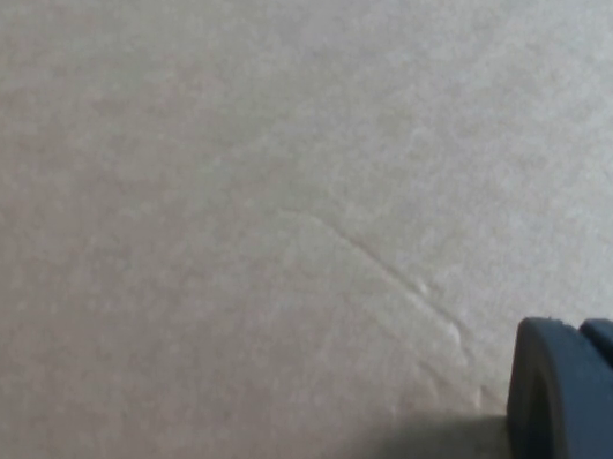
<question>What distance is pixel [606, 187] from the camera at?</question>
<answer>0.161 m.</answer>
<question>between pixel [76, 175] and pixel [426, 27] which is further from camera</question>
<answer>Pixel [426, 27].</answer>
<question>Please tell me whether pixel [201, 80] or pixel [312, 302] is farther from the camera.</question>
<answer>Pixel [201, 80].</answer>
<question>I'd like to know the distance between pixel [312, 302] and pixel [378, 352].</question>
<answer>0.015 m.</answer>
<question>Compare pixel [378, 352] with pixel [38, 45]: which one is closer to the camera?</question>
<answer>Pixel [378, 352].</answer>
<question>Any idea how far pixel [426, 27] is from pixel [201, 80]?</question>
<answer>0.065 m.</answer>
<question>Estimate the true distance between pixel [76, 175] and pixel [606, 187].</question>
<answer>0.116 m.</answer>
